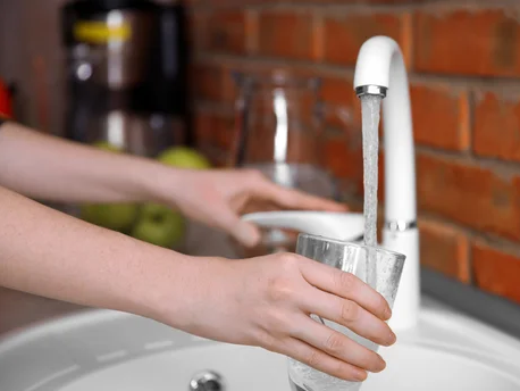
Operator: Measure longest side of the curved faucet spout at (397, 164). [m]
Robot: 0.279 m
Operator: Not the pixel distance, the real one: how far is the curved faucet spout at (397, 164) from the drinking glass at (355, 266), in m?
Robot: 0.212 m
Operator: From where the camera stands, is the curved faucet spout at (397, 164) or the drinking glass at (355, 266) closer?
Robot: The drinking glass
